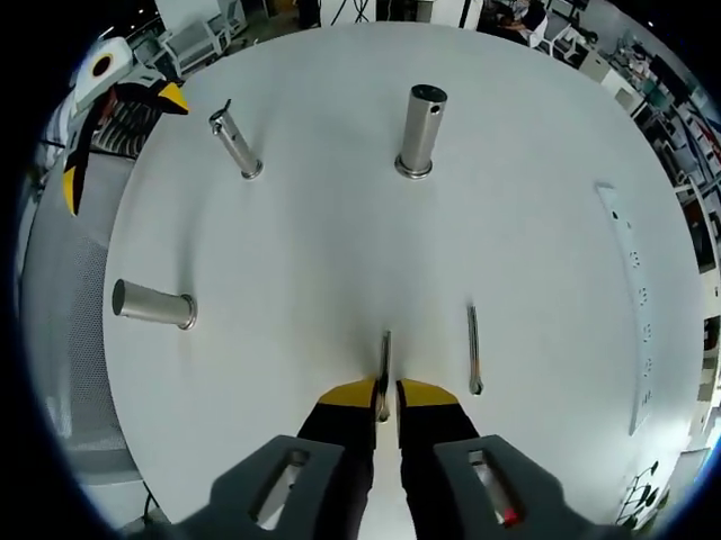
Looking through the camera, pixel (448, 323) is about 13.1 cm away.
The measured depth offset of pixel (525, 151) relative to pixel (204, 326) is 3.7 cm.
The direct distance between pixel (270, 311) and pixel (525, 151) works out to 24.5 cm.
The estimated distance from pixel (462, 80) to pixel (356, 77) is 12.3 cm.
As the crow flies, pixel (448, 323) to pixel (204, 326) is 15.9 cm.
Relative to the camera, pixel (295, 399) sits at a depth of 12.0 cm.
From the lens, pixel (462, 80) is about 19.5 cm away.
